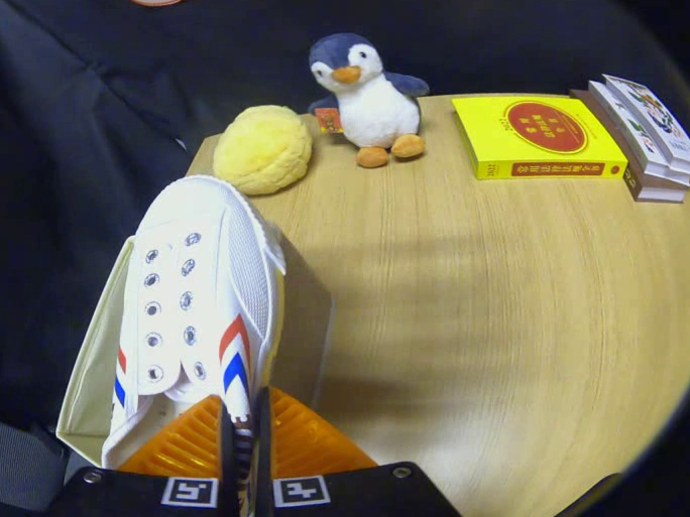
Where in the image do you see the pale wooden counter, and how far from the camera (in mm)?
(476,303), 348 mm

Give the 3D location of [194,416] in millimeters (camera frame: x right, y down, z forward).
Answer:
(-51, 69, 101)

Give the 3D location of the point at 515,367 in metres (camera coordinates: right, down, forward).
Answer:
(0.189, 0.124, 0.298)

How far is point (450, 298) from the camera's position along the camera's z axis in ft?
1.18

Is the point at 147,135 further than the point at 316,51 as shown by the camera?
Yes

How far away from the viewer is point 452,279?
1.218ft

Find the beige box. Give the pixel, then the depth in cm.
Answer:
(93, 374), 22.3 cm

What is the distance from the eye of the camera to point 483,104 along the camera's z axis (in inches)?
18.07

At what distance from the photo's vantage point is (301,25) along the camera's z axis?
0.52 meters

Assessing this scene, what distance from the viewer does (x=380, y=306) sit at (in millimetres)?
378

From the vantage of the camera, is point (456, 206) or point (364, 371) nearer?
point (364, 371)

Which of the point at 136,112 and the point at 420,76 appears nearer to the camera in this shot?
the point at 420,76

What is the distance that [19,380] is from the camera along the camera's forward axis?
0.49 meters

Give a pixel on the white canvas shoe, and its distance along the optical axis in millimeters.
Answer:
[194, 303], 137 millimeters

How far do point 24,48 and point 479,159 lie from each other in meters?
1.06

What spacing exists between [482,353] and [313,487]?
0.983 ft

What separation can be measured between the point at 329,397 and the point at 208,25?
837 millimetres

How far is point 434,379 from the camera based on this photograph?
0.32 metres

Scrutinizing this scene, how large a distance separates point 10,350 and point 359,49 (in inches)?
41.09

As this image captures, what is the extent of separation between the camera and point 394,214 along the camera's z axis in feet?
1.45
